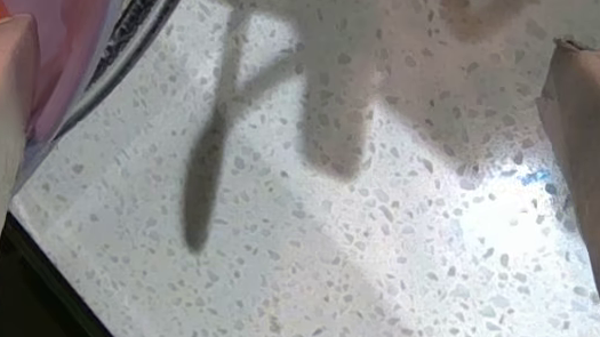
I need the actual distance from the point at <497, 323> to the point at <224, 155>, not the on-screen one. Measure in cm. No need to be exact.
About 9 cm.
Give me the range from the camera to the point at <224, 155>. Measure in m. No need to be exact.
About 0.21 m.
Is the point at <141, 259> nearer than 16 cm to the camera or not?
No.
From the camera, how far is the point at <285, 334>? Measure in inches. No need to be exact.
About 9 in.
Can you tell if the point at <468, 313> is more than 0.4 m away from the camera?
No.
